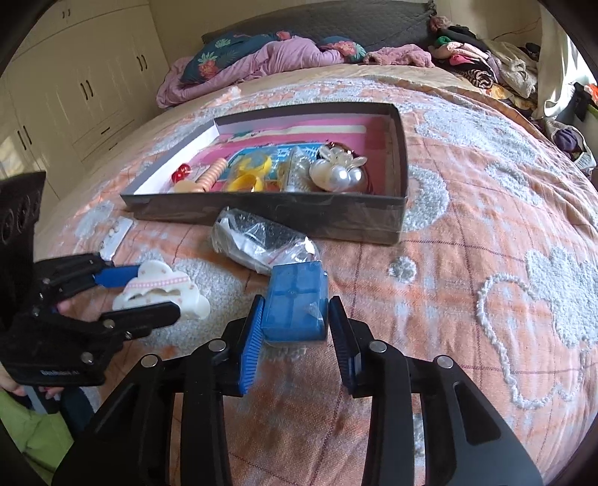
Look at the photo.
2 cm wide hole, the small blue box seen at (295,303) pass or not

nope

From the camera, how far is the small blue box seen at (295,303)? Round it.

11 cm

